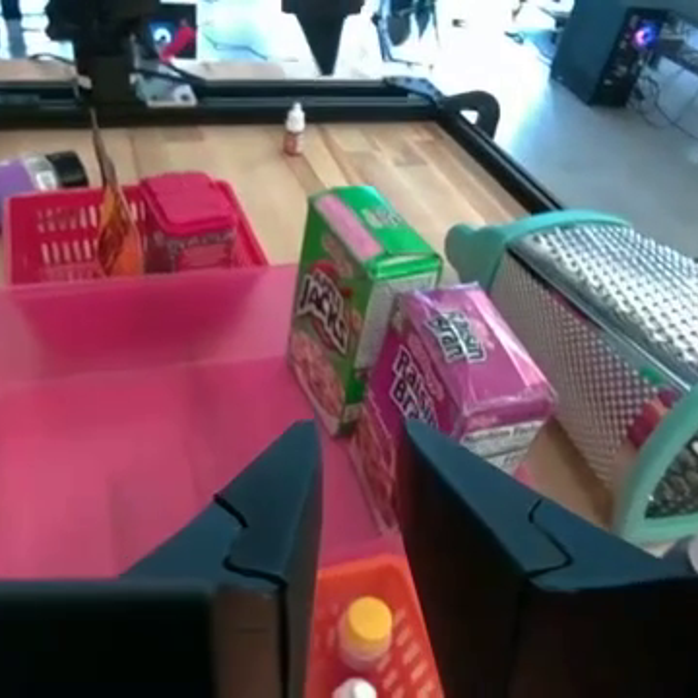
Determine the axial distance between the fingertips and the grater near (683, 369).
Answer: ~169 millimeters
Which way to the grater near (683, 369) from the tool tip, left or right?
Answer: right
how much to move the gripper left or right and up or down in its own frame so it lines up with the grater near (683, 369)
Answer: 160 millimeters to the right, 56 millimeters down
